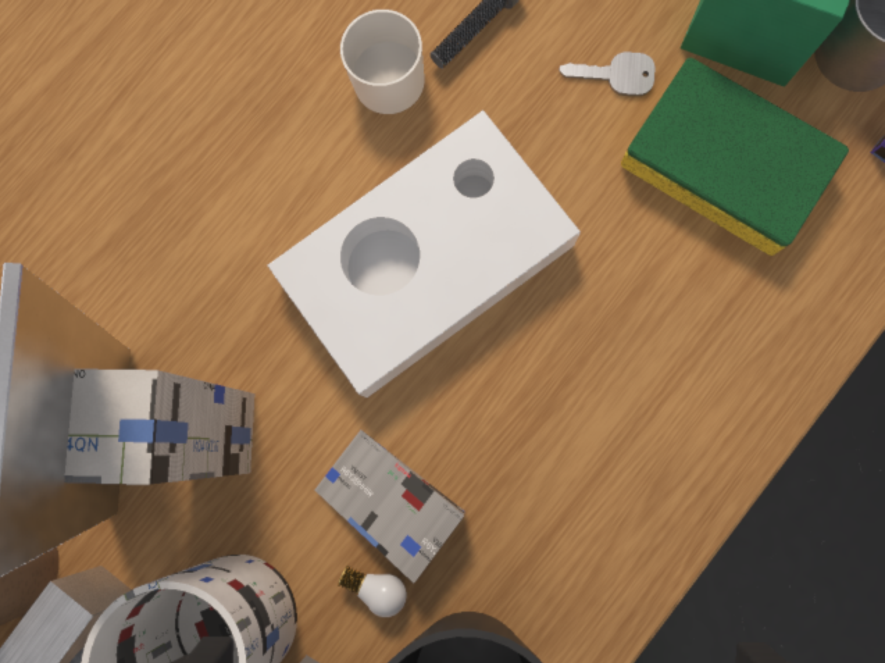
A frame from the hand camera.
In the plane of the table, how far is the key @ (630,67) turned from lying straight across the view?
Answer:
approximately 6°
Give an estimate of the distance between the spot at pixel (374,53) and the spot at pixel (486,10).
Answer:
approximately 0.070m
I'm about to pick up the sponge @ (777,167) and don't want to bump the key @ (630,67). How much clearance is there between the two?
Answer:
approximately 0.009m
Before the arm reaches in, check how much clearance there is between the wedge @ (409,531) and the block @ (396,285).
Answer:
approximately 0.018m
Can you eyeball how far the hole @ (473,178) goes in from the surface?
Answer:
approximately 0.026m
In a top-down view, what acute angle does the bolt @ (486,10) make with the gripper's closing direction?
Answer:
approximately 47°
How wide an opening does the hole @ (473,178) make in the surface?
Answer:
approximately 0.022m
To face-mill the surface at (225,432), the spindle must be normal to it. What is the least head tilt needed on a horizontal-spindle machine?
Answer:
approximately 0°
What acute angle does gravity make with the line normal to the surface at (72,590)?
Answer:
approximately 89°
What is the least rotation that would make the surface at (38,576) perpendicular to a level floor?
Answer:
approximately 3°
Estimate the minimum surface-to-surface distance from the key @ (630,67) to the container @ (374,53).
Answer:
approximately 0.079m
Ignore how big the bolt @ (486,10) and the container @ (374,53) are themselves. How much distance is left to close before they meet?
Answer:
approximately 0.005m
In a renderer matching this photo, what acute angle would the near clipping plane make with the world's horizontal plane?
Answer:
approximately 9°
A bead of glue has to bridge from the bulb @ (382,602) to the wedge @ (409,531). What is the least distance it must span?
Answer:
approximately 0.007m
